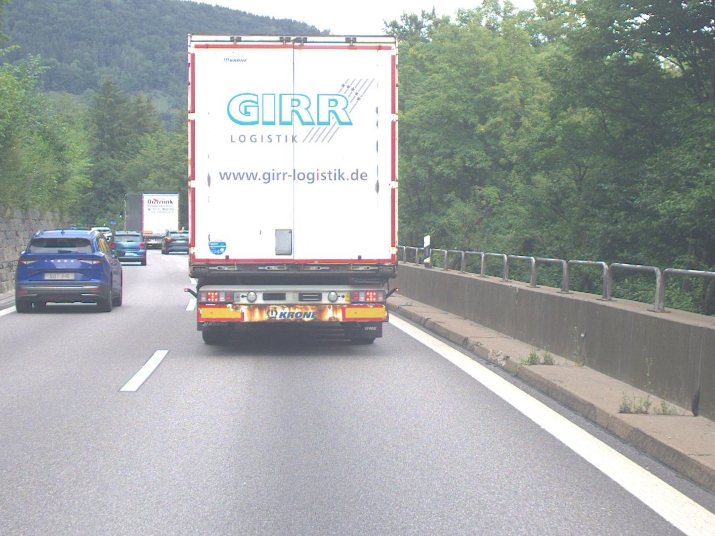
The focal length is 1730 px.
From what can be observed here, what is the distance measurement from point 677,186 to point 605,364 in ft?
61.5

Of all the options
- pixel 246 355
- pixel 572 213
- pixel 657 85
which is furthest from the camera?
pixel 572 213

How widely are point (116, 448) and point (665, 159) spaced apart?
26.7 m

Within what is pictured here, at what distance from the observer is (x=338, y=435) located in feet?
44.1

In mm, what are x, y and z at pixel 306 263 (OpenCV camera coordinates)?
(-604, -57, 20445)

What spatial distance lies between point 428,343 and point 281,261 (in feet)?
15.6

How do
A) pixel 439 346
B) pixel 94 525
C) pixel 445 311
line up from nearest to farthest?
pixel 94 525 → pixel 439 346 → pixel 445 311

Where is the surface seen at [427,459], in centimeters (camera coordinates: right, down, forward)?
(48, 132, 1199)

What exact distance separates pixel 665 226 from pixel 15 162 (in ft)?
59.0

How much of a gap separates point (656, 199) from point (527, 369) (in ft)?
68.9

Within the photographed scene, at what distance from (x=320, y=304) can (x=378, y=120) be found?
7.62 feet

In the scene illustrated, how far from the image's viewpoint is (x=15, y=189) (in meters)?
44.3

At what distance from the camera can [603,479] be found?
1105cm

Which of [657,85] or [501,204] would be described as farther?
[501,204]

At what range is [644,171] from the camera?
3958 cm

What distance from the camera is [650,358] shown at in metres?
15.8

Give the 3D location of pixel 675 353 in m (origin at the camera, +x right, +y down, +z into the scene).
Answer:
(2.74, 0.73, 14.94)

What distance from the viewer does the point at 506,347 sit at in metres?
22.2

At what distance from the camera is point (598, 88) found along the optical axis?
4078 cm

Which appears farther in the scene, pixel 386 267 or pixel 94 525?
pixel 386 267

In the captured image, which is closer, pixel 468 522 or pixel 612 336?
pixel 468 522

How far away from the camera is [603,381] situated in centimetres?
1684

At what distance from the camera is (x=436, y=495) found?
1041 centimetres
